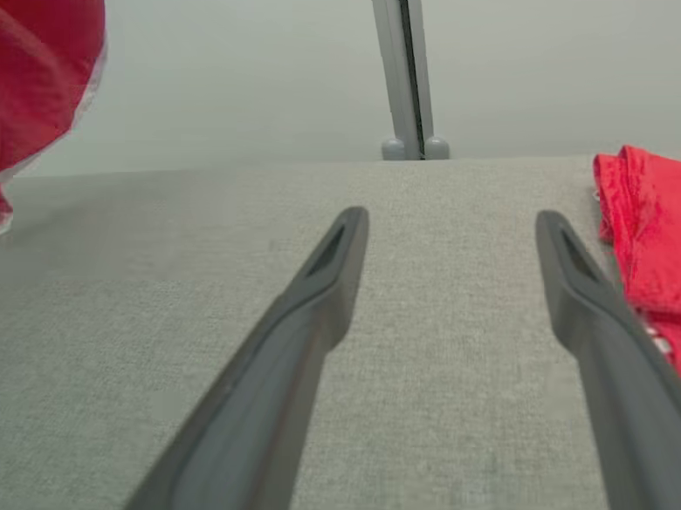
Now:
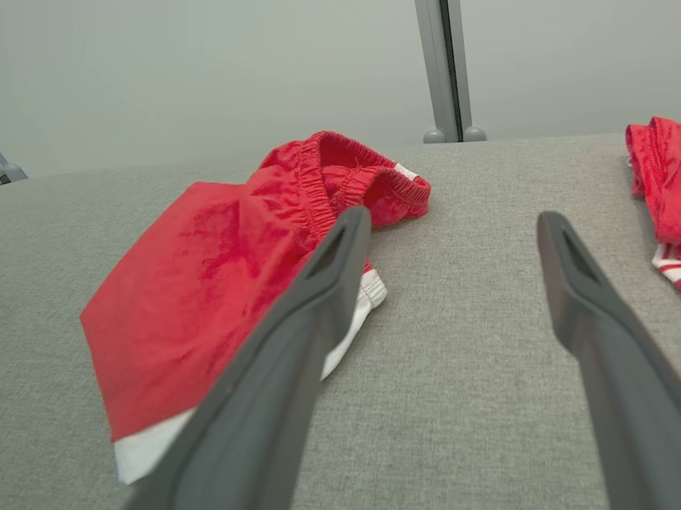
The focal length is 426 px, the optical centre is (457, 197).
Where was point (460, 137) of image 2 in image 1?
[421, 148]
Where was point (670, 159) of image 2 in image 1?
[642, 202]
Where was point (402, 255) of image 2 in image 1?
hidden
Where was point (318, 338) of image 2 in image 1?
on the gripper
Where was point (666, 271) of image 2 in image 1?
hidden
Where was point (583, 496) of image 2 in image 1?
out of view
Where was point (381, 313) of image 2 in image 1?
hidden
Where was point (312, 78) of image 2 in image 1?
[259, 79]
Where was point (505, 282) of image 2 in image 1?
[448, 351]
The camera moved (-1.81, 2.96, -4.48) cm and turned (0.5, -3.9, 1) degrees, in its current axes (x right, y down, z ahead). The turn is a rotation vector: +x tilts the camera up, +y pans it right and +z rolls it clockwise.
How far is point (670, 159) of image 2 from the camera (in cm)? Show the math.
In image 1: (642, 202)
Lens distortion: small
Without the rotation = (642, 202) rotated by (-0.5, 3.9, -1) degrees = (678, 202)
Parallax in y = 202 - 159 = 43 px
Pixels from centre = 202 - 197 = 5 px
Depth = (focal length * move down - pixels from centre * move ahead) / parallax = (426 * 2.96 - 5 * (-4.48)) / 43 = (1260.96 - (-22.4)) / 43 = 1283.36 / 43 = 29.8 cm
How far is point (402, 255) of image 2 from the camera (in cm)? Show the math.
In image 1: hidden, so can't triangulate
Depth by eye: about 29.2 cm
